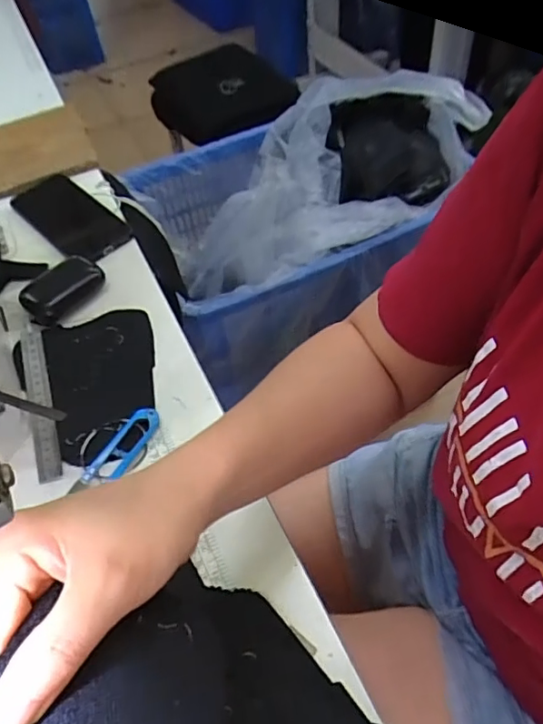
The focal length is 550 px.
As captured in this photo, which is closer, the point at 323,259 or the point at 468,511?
the point at 468,511

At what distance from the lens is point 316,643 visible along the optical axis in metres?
0.367

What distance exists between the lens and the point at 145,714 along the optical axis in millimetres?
204

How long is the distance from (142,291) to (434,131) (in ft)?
2.152

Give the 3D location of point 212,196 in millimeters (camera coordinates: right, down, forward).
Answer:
(-142, -394, 1298)

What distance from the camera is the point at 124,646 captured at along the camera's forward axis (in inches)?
8.65

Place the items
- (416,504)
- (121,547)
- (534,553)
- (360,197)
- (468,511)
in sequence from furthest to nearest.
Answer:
(360,197) > (416,504) > (468,511) > (534,553) > (121,547)

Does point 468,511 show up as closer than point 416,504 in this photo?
Yes

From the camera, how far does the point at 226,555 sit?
15.72 inches

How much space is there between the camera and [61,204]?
2.306ft

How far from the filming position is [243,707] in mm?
328

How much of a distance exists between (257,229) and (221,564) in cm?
65.5

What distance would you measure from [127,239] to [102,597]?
51.0cm

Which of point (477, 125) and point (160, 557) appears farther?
point (477, 125)

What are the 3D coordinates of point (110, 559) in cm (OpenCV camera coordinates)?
(-6.3, 7.7, 21.4)

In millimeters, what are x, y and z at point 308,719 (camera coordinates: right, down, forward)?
(22, 215, 328)

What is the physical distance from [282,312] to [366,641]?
544 mm

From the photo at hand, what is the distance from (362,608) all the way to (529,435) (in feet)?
1.175

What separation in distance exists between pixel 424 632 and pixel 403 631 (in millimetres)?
18

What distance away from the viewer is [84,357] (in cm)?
52.2

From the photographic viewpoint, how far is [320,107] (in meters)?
0.870

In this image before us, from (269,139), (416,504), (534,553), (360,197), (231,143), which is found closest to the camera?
(534,553)

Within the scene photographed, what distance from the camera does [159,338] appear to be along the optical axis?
542 mm
